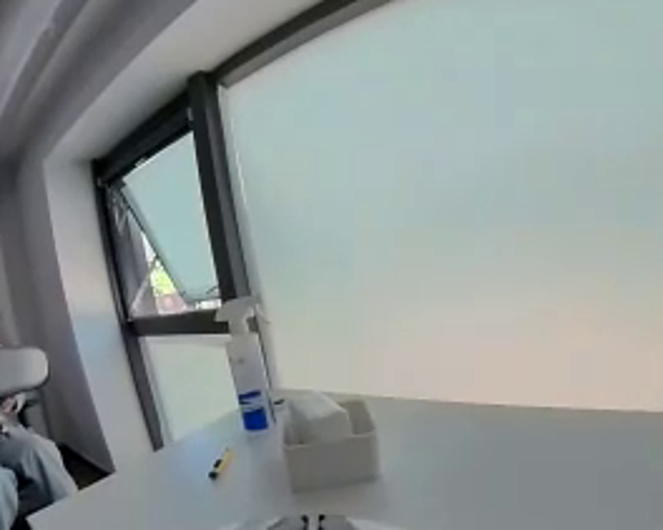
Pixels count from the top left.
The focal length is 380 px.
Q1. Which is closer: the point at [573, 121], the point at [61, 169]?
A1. point at [573, 121]

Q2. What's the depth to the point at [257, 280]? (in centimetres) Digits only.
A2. 133

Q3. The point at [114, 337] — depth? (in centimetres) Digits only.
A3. 176

